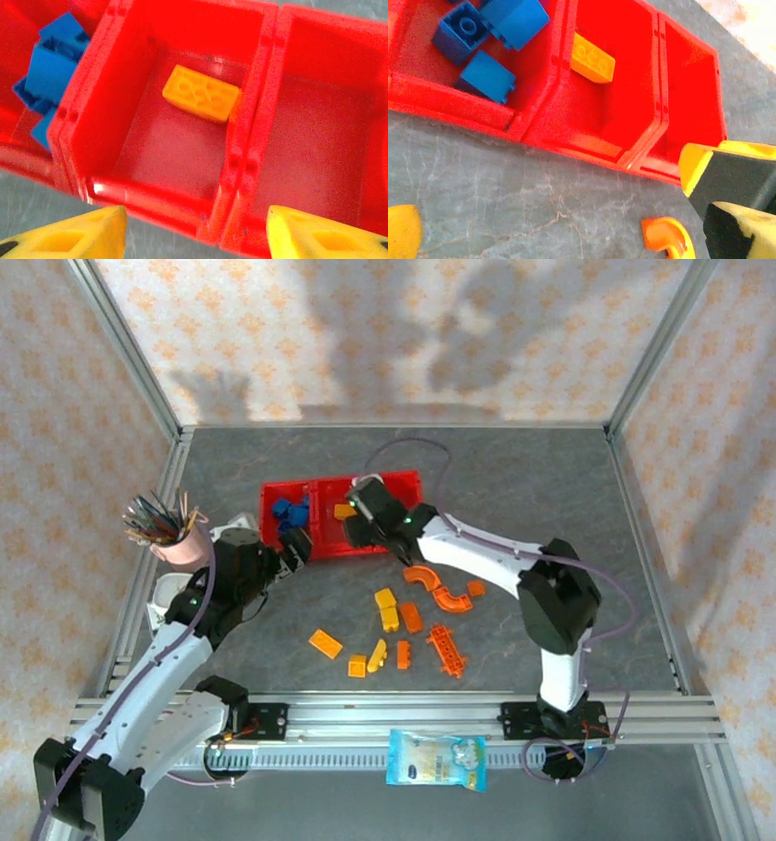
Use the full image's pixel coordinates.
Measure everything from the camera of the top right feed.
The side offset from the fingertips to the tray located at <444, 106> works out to 0.086 m left.
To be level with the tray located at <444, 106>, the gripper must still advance 0.122 m.
